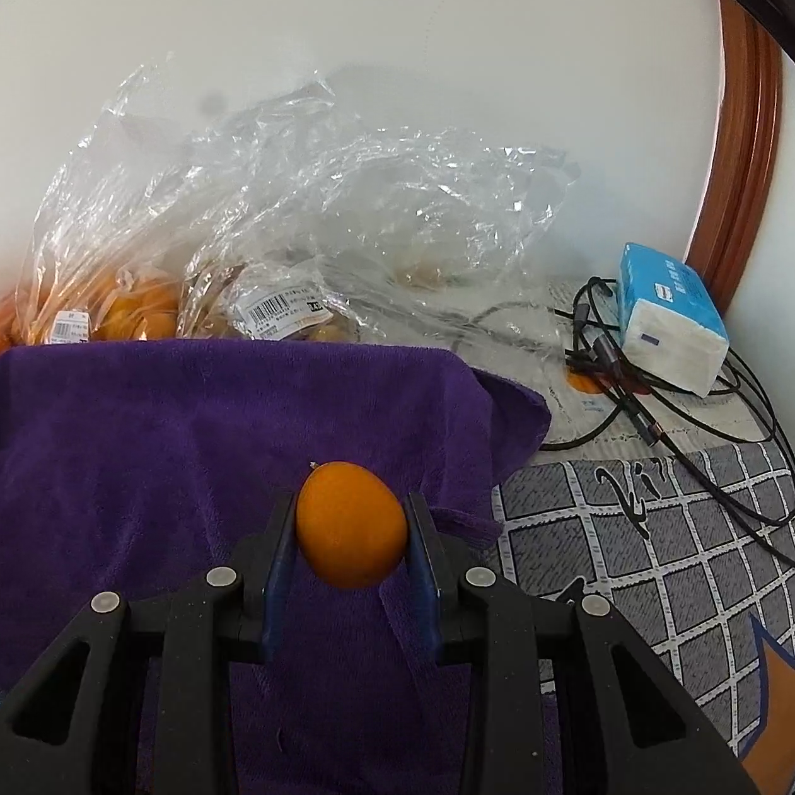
Let's figure out how wide the smooth orange fruit at (351, 522) is.
A. 5.8 centimetres
B. 0.8 centimetres
C. 2.9 centimetres
D. 1.5 centimetres
C.
Is the blue-white box at (674, 332) or is the smooth orange fruit at (351, 522) the farther one from the camera?
A. the blue-white box
B. the smooth orange fruit
A.
Camera distance of the purple fleece towel at (116, 466)?
A. 18.4 centimetres
B. 28.6 centimetres
A.
